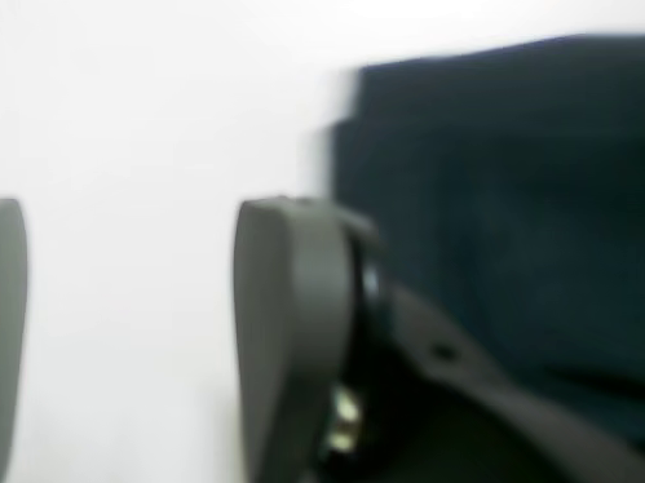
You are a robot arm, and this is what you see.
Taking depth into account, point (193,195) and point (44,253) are 0.04 metres apart.
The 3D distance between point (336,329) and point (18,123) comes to 0.14 metres.
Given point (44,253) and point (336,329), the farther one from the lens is point (44,253).
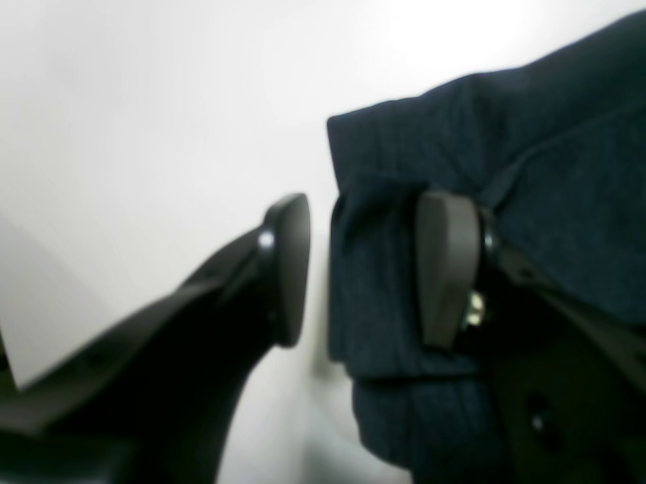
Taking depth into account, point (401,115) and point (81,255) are 0.17 metres apart.
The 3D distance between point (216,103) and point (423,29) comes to 0.08 metres.
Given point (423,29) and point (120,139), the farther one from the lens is point (120,139).
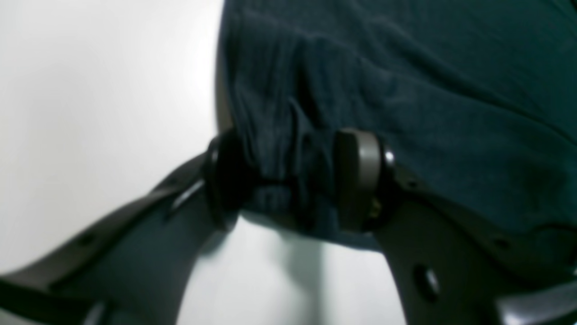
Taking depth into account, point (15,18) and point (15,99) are 0.03 metres apart.
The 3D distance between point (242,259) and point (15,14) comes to 0.13 metres.
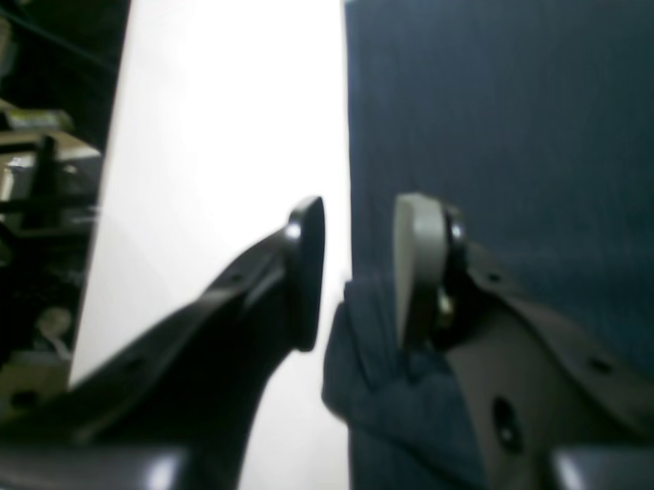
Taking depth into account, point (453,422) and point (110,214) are 0.29 metres apart.
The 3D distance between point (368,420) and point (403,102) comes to 0.19 metres.
